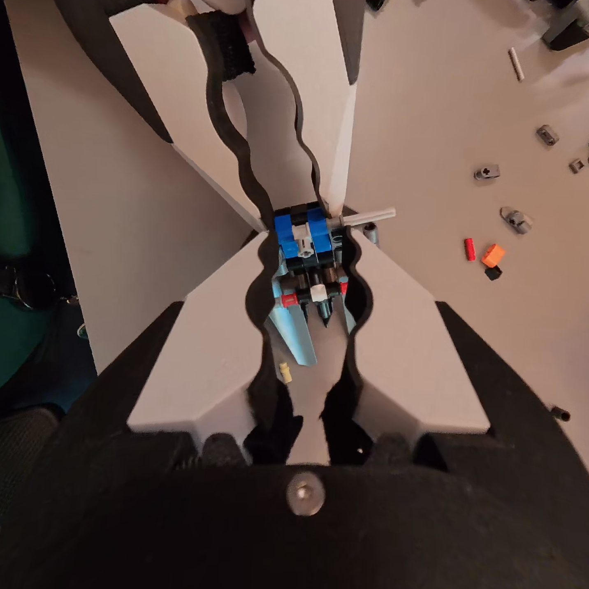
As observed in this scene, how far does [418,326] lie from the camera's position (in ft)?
0.28

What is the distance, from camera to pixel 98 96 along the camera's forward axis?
21.6 cm

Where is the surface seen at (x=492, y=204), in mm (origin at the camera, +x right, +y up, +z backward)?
(139, 63, -220)

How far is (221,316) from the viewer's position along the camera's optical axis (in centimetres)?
8.9

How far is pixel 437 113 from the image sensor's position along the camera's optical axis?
0.714 feet

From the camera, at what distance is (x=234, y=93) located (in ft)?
0.53

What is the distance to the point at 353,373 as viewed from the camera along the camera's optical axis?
0.244ft

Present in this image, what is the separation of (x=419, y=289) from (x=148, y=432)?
0.250 ft

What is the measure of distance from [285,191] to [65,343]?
0.787 feet

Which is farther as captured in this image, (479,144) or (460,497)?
(479,144)

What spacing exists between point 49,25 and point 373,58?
0.22m

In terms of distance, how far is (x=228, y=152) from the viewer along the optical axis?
0.410 ft

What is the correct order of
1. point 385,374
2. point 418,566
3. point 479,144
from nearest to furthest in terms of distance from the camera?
point 418,566 < point 385,374 < point 479,144

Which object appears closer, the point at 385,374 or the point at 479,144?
the point at 385,374

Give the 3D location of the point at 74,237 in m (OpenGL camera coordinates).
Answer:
(-0.143, 0.038, -0.220)

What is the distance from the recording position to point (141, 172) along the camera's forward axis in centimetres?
21.9

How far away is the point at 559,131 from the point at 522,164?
0.04 metres

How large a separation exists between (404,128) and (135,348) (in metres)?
0.22

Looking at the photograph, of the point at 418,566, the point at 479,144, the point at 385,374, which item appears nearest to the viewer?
the point at 418,566

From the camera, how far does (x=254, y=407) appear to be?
7.4 centimetres

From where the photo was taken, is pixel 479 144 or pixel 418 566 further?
pixel 479 144

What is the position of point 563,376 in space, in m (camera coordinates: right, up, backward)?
(0.184, -0.055, -0.224)

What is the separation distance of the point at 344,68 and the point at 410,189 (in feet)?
0.43
